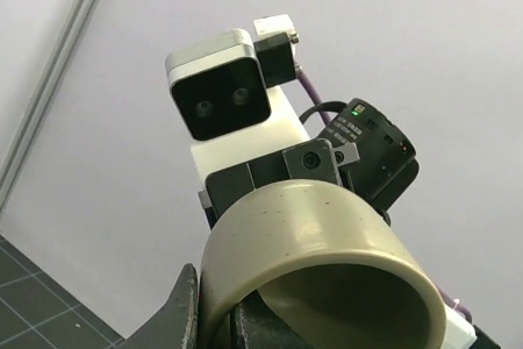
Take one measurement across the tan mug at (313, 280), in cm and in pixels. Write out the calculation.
Actual size ≈ 5.3 cm
Opposite edges: (200, 304), (414, 260)
Size in pixels = √((414 − 200)² + (304 − 260)²) = 218 px
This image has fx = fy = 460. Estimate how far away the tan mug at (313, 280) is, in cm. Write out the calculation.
Depth = focal length × actual size / size in pixels = 460 × 5.3 / 218 = 11.2 cm
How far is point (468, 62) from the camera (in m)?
0.716
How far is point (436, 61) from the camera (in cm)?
72.9
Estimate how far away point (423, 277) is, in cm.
10.8
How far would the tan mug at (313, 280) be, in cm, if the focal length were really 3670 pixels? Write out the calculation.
Depth = focal length × actual size / size in pixels = 3670 × 5.3 / 218 = 89.2 cm
